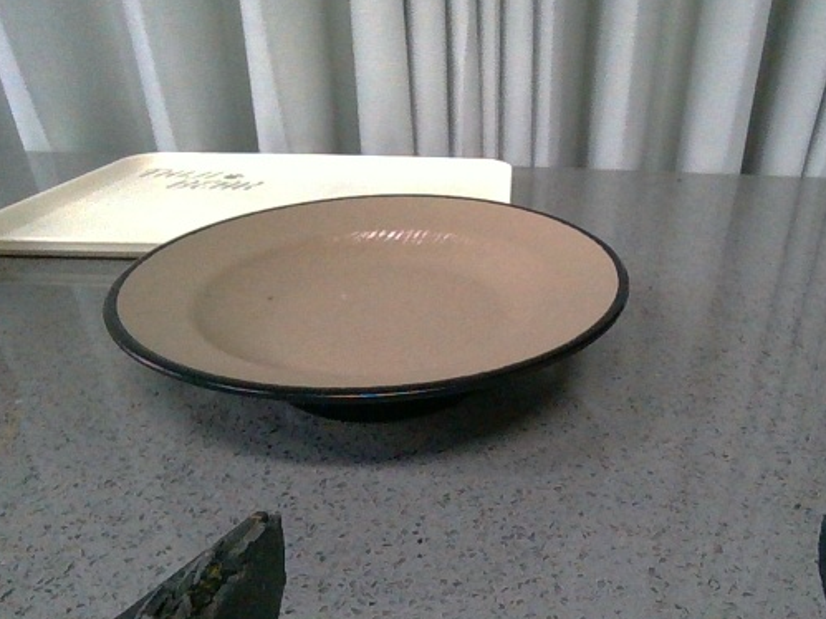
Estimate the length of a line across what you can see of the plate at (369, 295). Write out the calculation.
Real span ~ 20.9 cm
Opposite edges: (105, 307), (623, 307)
Span in pixels = 623 - 105 = 518 px
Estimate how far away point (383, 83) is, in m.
0.668
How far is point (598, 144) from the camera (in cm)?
69.1
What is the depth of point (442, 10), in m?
0.630
